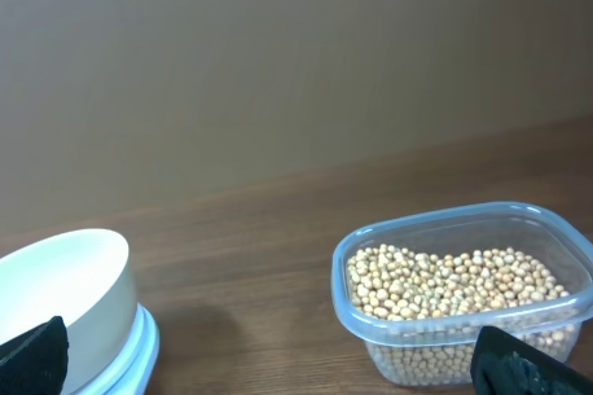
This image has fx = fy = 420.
**sideways offset the white bowl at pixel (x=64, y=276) vs gripper
Don't use digits.**
Left by eight inches.

**Robot self-check: advance 5.9 inches in gripper direction; still short of the white bowl? Write 1 for yes and 0 for no.**
1

